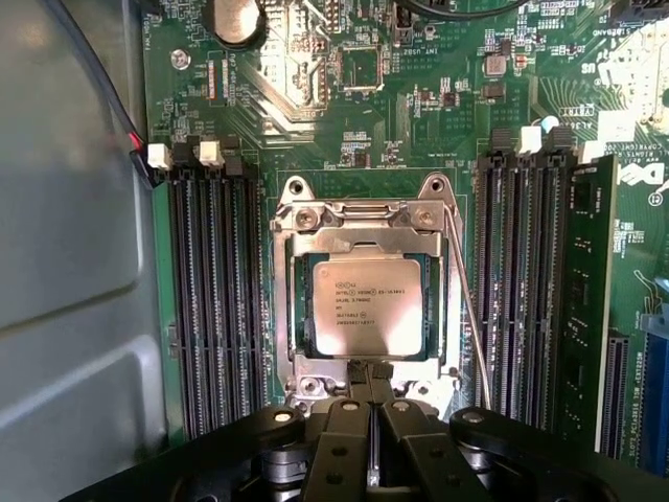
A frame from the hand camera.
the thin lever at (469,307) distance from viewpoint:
16 cm
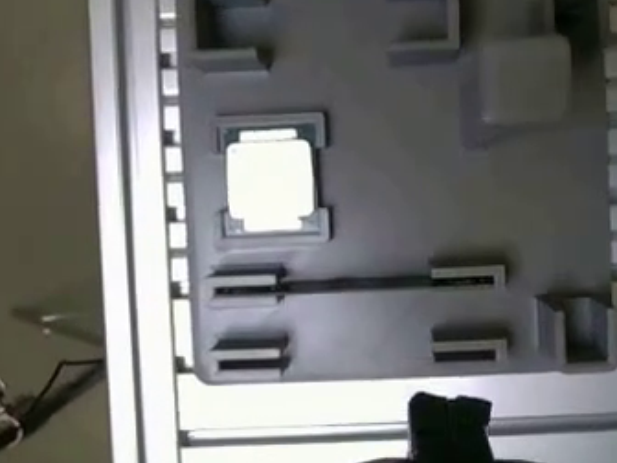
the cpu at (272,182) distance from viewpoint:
35 cm
